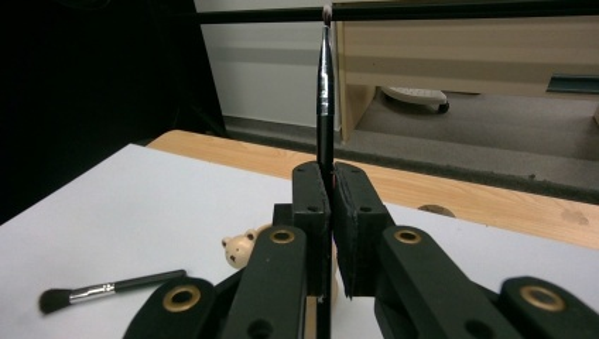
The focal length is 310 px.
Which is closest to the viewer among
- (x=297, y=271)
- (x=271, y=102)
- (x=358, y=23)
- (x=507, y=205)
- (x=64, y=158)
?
(x=297, y=271)

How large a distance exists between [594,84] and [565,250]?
1162 millimetres

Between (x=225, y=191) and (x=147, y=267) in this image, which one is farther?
(x=225, y=191)

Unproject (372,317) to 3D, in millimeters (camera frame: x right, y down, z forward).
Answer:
(66, 133, 273)

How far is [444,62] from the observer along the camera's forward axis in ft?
4.109

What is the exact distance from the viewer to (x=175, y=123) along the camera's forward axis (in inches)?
60.04

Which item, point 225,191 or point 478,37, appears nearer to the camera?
point 225,191

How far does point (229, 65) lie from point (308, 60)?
0.460 meters

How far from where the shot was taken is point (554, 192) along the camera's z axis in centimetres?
122.7

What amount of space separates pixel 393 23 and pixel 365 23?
4.54 inches

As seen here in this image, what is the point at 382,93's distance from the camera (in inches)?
82.83

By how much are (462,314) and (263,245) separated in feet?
0.130

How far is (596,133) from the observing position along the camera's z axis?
1506 mm

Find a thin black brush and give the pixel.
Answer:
[325, 92]

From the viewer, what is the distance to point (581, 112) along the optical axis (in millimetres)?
1672

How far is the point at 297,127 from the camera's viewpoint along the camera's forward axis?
1.793 m

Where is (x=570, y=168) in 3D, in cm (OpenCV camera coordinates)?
(118.4, -0.1, 132.9)

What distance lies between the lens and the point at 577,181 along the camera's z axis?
126.5 centimetres
